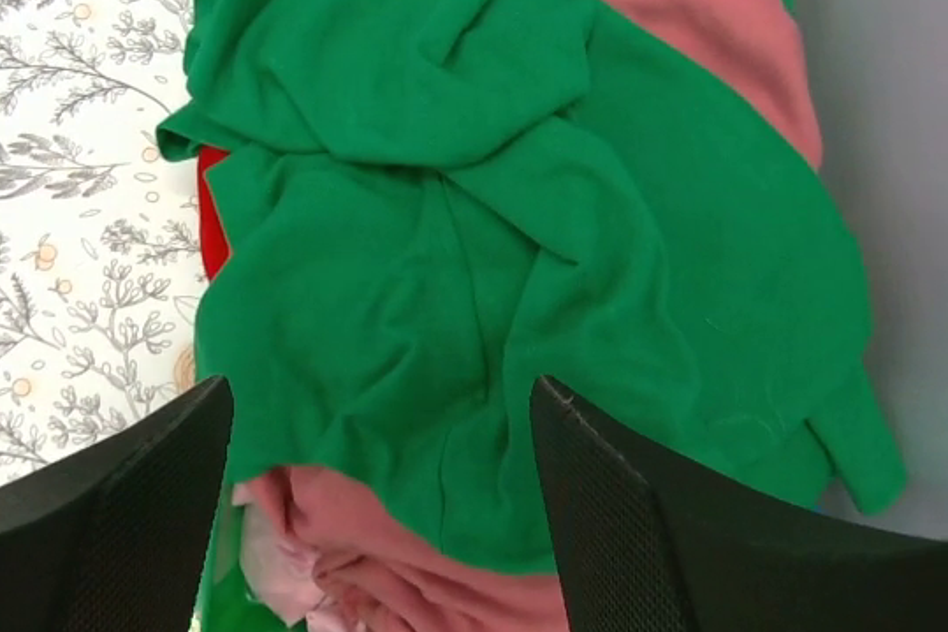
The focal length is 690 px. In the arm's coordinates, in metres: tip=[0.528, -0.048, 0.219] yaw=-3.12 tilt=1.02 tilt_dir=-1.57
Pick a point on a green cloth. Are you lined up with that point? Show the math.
Green cloth: pixel (481, 189)
Going straight down, the gripper lands at: (376, 396)
Error right in the image ≈ 0.029 m
Error up in the image ≈ 0.059 m
Image right, in the arm's axes = (cos(yaw), sin(yaw)) = (cos(-3.12), sin(-3.12)) = (-1.000, -0.022)
Image up, in the arm's axes = (-sin(yaw), cos(yaw)) = (0.022, -1.000)
Move = error right × image right + error up × image up = 0.029 × (-1.000, -0.022) + 0.059 × (0.022, -1.000) = (-0.028, -0.060) m
New position = tip + move = (0.528, -0.048) + (-0.028, -0.060) = (0.500, -0.108) m
Length of the move = √((-0.028)² + (-0.060)²) = 0.066 m
Lined up (within 0.02 m)? 0.066 ≥ 0.02, so no
